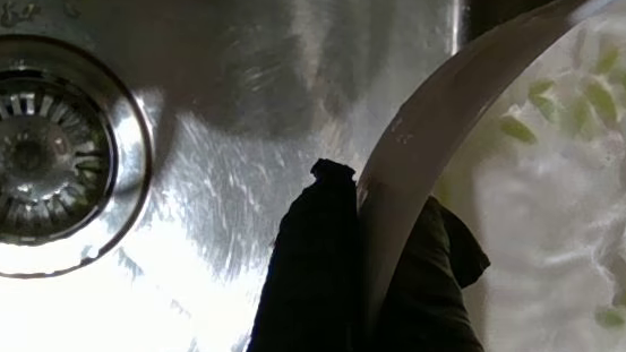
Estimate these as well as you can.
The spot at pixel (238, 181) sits 38.8 cm from the camera.
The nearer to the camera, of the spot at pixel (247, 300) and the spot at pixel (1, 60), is the spot at pixel (1, 60).
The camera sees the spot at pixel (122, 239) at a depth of 37.3 cm.
